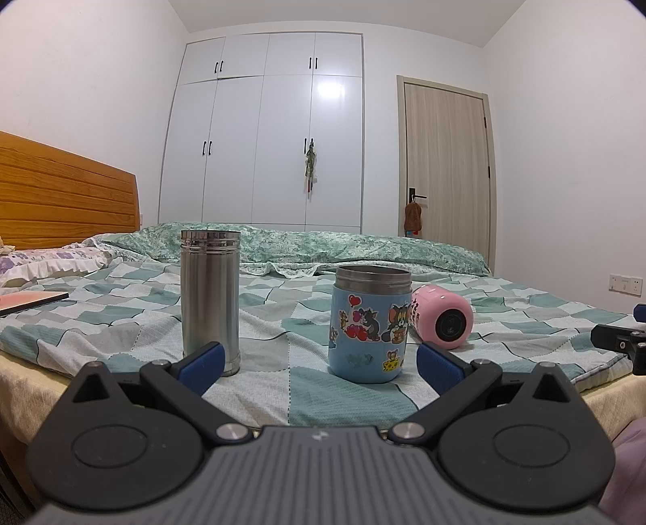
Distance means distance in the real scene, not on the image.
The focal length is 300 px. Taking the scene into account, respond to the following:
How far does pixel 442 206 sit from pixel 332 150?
101.0cm

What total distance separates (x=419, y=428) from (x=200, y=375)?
0.090 meters

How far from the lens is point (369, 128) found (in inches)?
89.76

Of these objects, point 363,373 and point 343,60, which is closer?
point 363,373

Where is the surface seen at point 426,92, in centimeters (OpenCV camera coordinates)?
(91.9, -157.2, 224.8)

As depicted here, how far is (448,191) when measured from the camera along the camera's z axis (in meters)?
2.335

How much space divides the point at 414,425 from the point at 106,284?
34.07 inches

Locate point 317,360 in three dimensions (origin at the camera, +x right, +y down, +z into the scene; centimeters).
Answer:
(-0.5, 10.3, 33.5)

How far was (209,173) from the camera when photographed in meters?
2.301

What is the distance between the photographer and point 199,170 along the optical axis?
7.539 ft

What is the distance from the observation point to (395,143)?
229.4 cm

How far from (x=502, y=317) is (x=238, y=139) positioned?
2.346 metres

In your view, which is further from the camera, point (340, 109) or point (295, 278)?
point (340, 109)

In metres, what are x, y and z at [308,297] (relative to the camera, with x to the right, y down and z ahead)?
(-0.032, 0.065, 0.688)

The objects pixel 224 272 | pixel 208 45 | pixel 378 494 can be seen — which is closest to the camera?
pixel 378 494

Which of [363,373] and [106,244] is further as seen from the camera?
[106,244]

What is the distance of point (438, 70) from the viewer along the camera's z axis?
2.227 meters

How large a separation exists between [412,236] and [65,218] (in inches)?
93.81

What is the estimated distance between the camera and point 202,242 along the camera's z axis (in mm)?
267

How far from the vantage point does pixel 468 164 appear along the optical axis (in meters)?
2.313

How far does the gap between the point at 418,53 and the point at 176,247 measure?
266.4cm

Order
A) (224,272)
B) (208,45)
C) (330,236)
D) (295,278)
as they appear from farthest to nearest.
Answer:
1. (208,45)
2. (330,236)
3. (295,278)
4. (224,272)

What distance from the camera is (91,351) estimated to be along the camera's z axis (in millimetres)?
258
